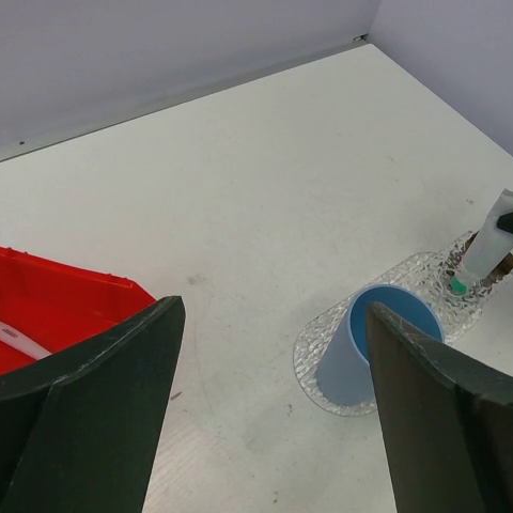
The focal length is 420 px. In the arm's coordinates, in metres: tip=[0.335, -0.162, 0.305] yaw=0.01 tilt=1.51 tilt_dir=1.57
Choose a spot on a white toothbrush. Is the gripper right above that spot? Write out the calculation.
White toothbrush: pixel (0, 330)
Spot straight below the gripper: (206, 459)
Gap right in the picture ≈ -0.201 m
Gap up in the picture ≈ 0.092 m
Picture right, in the arm's axes = (cos(yaw), sin(yaw)) = (cos(0.01), sin(0.01)) = (1.000, 0.010)
Picture up, in the arm's axes = (-sin(yaw), cos(yaw)) = (-0.010, 1.000)
Move = gap right × picture right + gap up × picture up = -0.201 × (1.000, 0.010) + 0.092 × (-0.010, 1.000) = (-0.202, 0.090) m
New position = tip + move = (0.335, -0.162) + (-0.202, 0.090) = (0.133, -0.072) m
Distance to move = √((-0.202)² + 0.090²) = 0.221 m
Lined up (within 0.02 m)? 0.221 ≥ 0.02, so no
